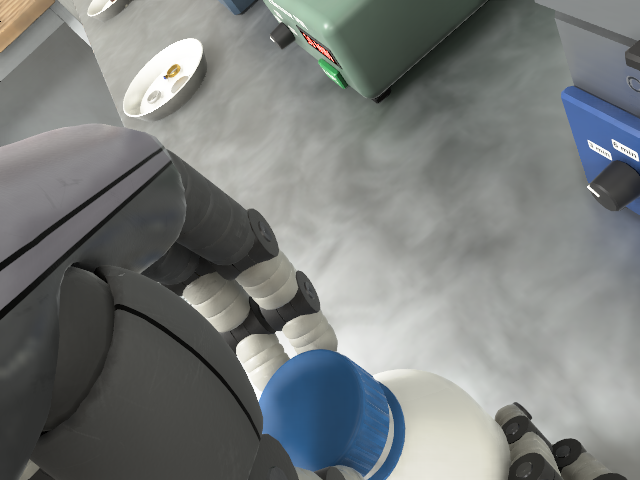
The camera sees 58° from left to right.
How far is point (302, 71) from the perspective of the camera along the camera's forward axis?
2.102 ft

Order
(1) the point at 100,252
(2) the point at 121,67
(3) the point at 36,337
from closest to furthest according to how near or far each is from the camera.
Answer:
(3) the point at 36,337
(1) the point at 100,252
(2) the point at 121,67

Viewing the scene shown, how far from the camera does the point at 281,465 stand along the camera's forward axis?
10.5 centimetres

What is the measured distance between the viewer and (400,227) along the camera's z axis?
0.446 m

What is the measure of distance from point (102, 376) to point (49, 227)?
20 mm

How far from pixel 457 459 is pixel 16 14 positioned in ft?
5.698

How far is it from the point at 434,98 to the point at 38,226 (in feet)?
1.540

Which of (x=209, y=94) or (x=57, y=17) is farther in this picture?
(x=57, y=17)

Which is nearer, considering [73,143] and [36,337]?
[36,337]

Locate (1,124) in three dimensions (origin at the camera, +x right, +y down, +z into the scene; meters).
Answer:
(-1.242, -0.450, 2.242)

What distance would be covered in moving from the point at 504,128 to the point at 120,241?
404 mm

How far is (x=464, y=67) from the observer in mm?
505

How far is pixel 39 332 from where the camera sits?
0.063 metres

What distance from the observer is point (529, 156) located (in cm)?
41.8

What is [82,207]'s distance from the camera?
0.083 meters

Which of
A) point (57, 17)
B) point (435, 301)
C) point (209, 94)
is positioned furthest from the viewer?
point (57, 17)

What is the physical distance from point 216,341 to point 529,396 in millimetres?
287

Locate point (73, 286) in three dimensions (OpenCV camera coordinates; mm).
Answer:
(-32, 6, 74)

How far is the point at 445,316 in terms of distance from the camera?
0.384 m

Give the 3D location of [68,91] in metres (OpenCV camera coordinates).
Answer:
(-0.996, -0.588, 2.277)

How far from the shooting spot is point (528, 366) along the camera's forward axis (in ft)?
1.110

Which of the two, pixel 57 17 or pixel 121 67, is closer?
pixel 121 67

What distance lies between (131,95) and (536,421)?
2.277ft
